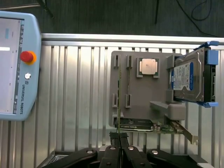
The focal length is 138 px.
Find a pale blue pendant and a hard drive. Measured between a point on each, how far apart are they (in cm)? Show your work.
Pale blue pendant: at (17, 63), depth ≈ 37.3 cm
Hard drive: at (187, 79), depth ≈ 29.6 cm
Gap across the image ≈ 42.4 cm
Depth gap = 37.3 − 29.6 = 7.7 cm
Total distance = √(gap across the image² + depth gap²) = √(42.4² + 7.7²) = 43.1 cm
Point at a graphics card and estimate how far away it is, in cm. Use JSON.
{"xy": [140, 125], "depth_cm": 32.3}
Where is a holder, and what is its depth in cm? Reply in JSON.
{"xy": [140, 102], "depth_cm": 39.2}
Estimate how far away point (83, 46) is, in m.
0.41
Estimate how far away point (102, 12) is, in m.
1.26
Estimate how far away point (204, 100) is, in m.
0.24
